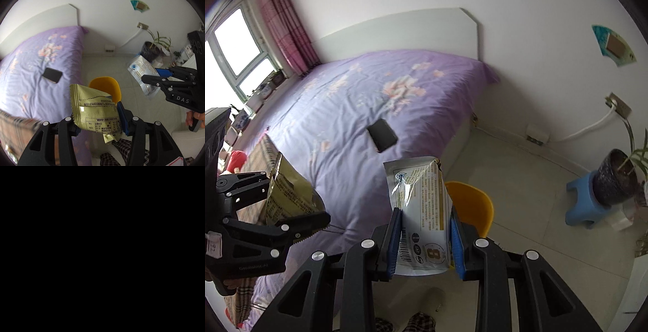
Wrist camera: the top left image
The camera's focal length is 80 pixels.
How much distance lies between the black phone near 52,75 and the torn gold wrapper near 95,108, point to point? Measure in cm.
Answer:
45.7 centimeters
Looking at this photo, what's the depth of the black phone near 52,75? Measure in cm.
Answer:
41.0 centimeters
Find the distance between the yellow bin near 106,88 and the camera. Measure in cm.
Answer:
70.3 centimeters
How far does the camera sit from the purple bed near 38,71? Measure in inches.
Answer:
16.5 inches
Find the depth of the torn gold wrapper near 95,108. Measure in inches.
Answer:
2.8 inches
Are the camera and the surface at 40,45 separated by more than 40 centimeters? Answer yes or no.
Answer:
Yes
